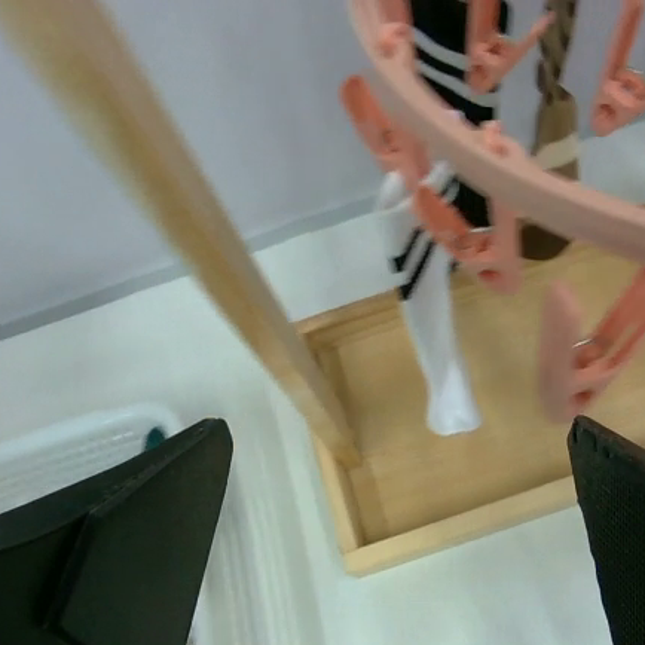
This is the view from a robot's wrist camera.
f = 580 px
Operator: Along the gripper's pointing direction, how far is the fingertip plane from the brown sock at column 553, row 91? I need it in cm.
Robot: 37.6
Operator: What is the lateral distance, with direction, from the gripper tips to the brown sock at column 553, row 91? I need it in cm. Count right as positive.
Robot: +12.5
